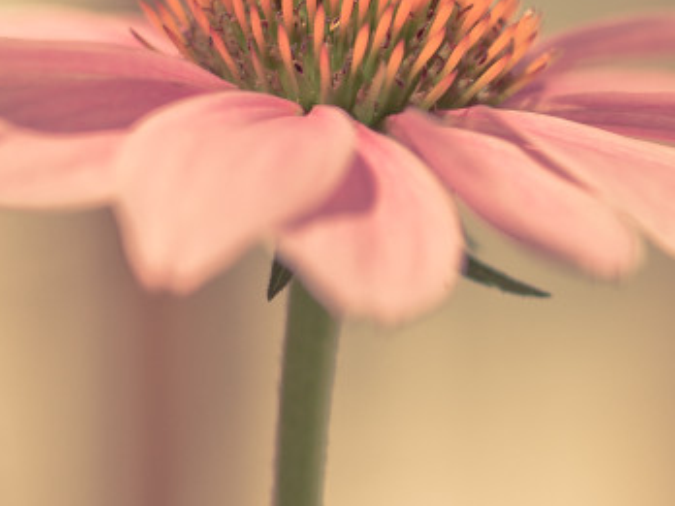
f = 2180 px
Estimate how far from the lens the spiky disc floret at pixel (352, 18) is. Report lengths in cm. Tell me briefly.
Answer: The spiky disc floret at pixel (352, 18) sits 17.1 cm from the camera.
